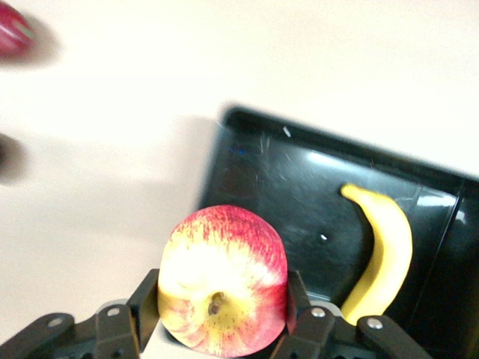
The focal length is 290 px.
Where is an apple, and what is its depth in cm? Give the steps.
Pixel: (223, 274)
Edge pixels: (158, 281), (287, 281)
Apparent size = 287 - 158 = 129 px
True size ≈ 6.2 cm
Depth = focal length · true size / apparent size = 290 · 6.2 / 129 = 13.9 cm
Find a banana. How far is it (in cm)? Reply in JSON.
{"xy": [373, 293], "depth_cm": 34.2}
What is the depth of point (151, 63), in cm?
34.7
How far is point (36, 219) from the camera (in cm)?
37.4
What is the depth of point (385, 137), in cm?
35.6
